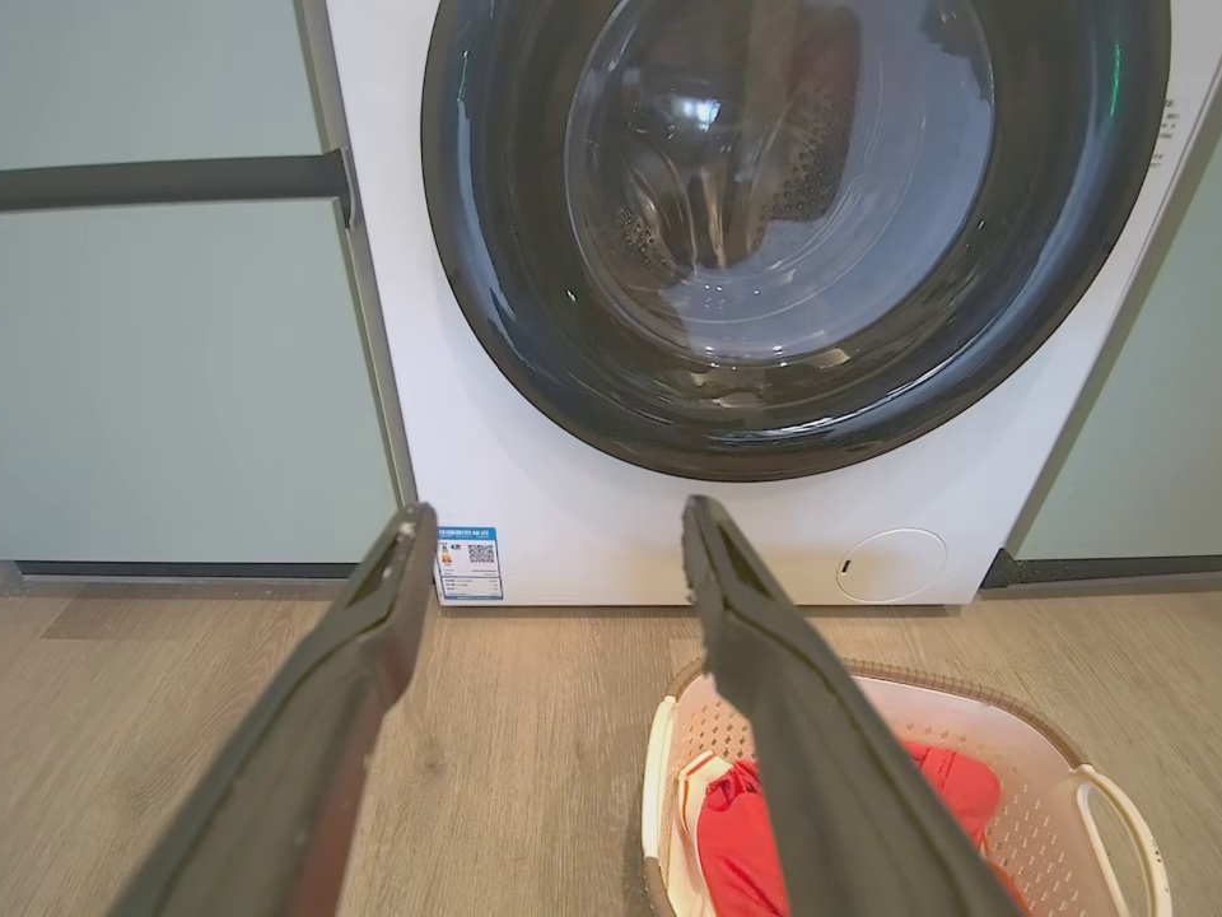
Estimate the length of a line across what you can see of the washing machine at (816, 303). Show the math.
True size: about 59.8 cm
Opposite edges: (379, 303), (1120, 303)
Size in pixels = 1120 - 379 = 741 px
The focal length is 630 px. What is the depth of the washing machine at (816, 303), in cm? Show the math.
Distance from the camera = focal length * true size / size in pixels = 630 * 59.8 / 741 = 50.8 cm
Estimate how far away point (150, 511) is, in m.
0.650
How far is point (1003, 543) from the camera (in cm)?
65.9
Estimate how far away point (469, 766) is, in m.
0.583
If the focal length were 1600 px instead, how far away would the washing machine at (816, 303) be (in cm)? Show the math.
Distance from the camera = focal length * true size / size in pixels = 1600 * 59.8 / 741 = 129.1 cm
